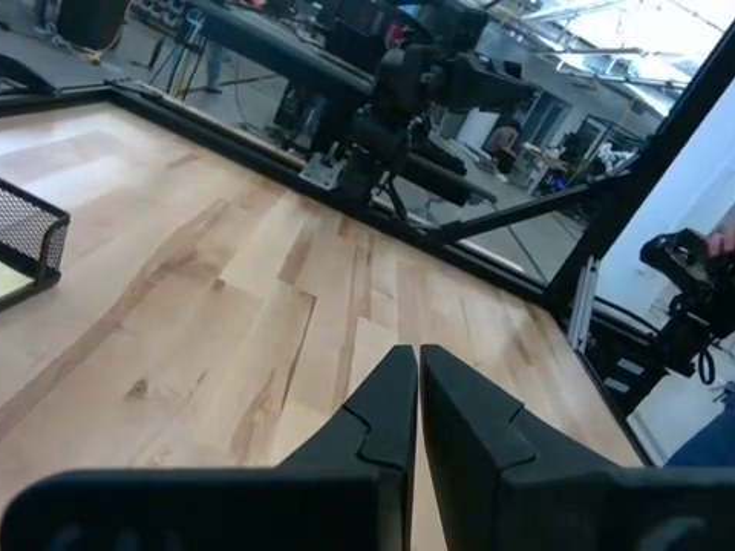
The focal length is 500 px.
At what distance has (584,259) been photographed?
2.381 feet

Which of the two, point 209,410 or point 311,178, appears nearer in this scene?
point 209,410

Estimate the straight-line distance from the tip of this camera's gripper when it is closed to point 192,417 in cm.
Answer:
17.5

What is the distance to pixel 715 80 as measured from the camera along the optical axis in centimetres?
62.7

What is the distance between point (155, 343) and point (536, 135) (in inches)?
118.98

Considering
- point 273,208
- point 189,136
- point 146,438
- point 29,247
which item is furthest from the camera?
point 189,136

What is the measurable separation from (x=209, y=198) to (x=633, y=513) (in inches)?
17.50

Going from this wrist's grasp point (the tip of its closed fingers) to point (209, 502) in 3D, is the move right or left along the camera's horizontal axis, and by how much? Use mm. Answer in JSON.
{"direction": "left", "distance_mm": 23}

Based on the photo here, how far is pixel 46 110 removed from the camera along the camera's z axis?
463mm

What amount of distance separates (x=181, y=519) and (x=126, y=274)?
30.6cm

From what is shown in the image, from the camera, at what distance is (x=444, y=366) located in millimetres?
91

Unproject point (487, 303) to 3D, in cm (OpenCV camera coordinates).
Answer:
(13.3, 3.2, 54.8)

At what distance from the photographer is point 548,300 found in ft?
2.327

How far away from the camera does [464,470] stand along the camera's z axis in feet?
0.232

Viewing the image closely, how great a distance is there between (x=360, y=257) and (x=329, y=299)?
0.323 feet

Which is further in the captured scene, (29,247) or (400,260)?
(400,260)

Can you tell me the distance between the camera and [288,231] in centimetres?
46.0

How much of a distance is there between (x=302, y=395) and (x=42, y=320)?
0.466 feet

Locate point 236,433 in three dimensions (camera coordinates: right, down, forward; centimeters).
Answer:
(-6.6, 8.0, 24.9)

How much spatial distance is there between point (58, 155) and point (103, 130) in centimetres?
8.1

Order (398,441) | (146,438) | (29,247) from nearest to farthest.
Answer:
(398,441)
(146,438)
(29,247)

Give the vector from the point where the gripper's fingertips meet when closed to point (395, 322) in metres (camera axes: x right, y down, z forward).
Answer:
(0.012, 0.018, 0.301)

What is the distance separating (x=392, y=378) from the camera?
0.086 meters

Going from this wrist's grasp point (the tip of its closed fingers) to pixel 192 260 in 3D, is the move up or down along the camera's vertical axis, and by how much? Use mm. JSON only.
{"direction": "up", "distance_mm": 31}

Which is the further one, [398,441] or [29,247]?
[29,247]

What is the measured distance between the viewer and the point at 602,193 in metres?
0.710

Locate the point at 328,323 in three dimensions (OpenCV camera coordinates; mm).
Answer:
(-29, 36, 367)
